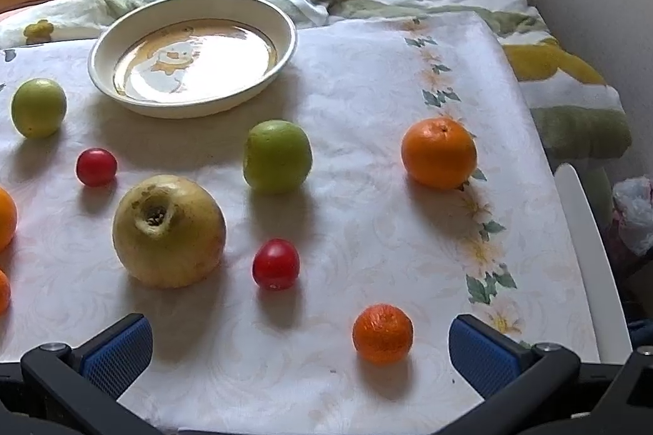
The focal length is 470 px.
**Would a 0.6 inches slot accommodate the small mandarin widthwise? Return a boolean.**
false

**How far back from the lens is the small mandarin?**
Maybe 9.9 inches.

